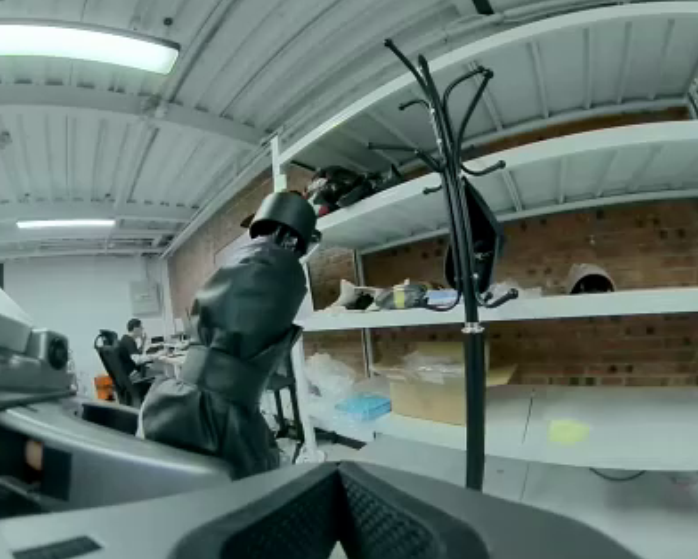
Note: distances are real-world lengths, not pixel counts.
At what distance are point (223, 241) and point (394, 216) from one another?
2620mm

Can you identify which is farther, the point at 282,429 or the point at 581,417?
the point at 282,429

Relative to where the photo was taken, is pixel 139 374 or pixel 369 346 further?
pixel 139 374

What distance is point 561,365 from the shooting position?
1041 millimetres

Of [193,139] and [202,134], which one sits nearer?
[202,134]

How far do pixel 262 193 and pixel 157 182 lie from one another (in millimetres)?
1619

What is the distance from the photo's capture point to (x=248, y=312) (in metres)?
0.12

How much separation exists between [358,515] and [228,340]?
0.09m

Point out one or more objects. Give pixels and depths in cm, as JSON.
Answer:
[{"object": "umbrella", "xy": [232, 348], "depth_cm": 11.7}, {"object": "coat rack", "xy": [472, 330], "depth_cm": 59.1}]

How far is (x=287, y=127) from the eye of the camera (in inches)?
88.34

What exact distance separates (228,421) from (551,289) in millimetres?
1421

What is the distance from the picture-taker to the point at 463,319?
75.6 cm

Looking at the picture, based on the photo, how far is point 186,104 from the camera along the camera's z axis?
189.7cm

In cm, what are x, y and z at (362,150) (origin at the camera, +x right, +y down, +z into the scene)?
(6.9, -67.1, 137.5)

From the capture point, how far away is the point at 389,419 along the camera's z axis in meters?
0.94

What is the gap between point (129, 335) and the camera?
2.94 metres

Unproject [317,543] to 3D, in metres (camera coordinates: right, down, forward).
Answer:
(-0.011, 0.093, 0.067)

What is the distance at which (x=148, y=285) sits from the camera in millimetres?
4639
